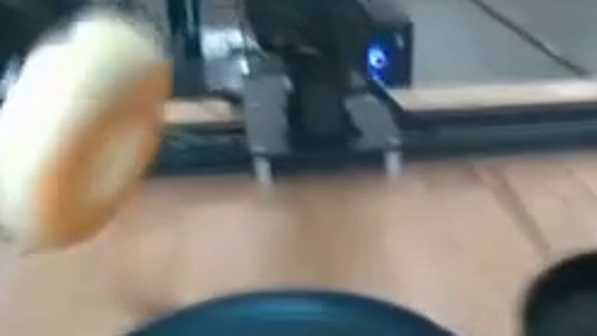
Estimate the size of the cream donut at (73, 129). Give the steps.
Physical size ≈ 7.7 cm
Opposite edges: (17, 243), (133, 23)
Size in pixels = √((133 − 17)² + (243 − 23)²) = 249 px
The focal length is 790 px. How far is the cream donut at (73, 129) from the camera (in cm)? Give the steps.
Distance from the camera = focal length × physical size / size in pixels = 790 × 7.7 / 249 = 24.4 cm
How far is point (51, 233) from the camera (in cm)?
24.5
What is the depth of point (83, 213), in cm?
25.2
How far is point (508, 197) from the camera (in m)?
0.61
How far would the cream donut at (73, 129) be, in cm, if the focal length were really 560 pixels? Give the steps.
Distance from the camera = focal length × physical size / size in pixels = 560 × 7.7 / 249 = 17.3 cm
